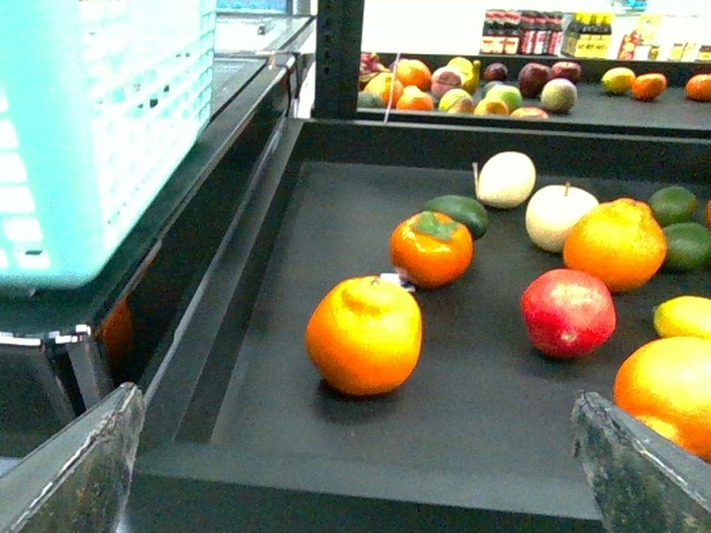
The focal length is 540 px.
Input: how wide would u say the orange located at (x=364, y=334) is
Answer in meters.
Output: 0.100 m
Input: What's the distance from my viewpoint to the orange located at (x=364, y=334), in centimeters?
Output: 42.8 cm
